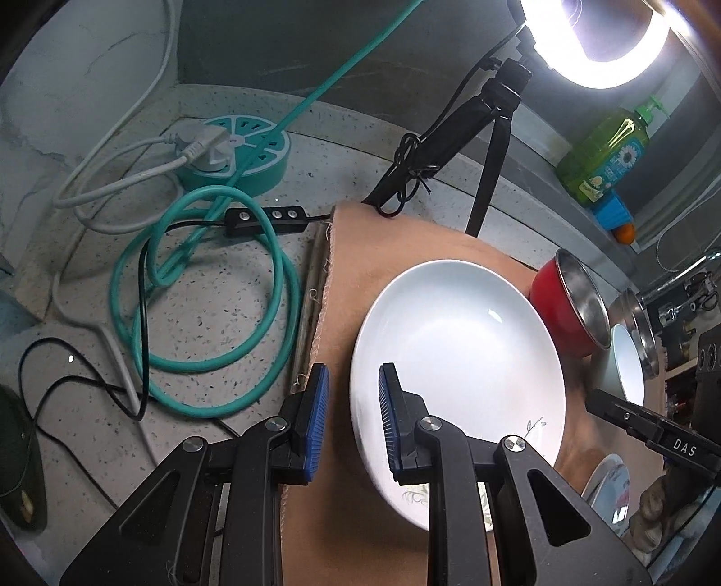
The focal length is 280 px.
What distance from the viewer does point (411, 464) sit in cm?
6.7

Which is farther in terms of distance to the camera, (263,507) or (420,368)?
(420,368)

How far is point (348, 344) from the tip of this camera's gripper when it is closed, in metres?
0.027

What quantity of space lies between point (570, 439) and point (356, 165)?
1.251 ft

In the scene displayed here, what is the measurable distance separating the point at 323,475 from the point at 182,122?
39.6 centimetres

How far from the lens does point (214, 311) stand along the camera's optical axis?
0.177 meters

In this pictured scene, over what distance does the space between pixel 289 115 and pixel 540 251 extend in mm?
404

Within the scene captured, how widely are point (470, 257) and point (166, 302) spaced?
0.833 feet

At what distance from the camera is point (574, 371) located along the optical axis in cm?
22.6

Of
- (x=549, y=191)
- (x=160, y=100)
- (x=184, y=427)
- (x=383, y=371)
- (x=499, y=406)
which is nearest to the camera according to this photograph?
(x=383, y=371)

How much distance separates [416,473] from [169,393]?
0.515ft

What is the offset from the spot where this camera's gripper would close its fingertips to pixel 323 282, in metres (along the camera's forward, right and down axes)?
(0.035, -0.019, -0.044)

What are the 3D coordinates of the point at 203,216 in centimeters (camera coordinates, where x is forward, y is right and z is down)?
(19.0, -12.1, -6.6)

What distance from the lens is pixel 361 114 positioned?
0.898 feet

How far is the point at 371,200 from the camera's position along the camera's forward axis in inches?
9.10

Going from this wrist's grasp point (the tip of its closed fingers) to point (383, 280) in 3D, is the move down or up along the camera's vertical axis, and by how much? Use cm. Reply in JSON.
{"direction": "up", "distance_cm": 4.7}

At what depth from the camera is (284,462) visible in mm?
66

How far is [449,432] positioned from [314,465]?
4.2 cm

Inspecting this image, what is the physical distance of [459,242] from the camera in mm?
237

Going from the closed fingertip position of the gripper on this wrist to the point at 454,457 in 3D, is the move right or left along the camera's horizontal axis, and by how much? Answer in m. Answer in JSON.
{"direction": "right", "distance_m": 0.027}

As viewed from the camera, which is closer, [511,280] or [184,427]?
[184,427]

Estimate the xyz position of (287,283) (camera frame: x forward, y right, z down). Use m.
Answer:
(0.202, -0.051, -0.011)

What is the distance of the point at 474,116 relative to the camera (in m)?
0.167

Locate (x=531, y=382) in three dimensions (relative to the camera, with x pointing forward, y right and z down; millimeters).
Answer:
(181, 141, 67)

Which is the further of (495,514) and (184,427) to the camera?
(184,427)

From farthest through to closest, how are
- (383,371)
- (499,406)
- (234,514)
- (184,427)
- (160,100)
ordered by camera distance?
(160,100) → (499,406) → (184,427) → (383,371) → (234,514)

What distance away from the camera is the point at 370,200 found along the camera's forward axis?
0.231 metres
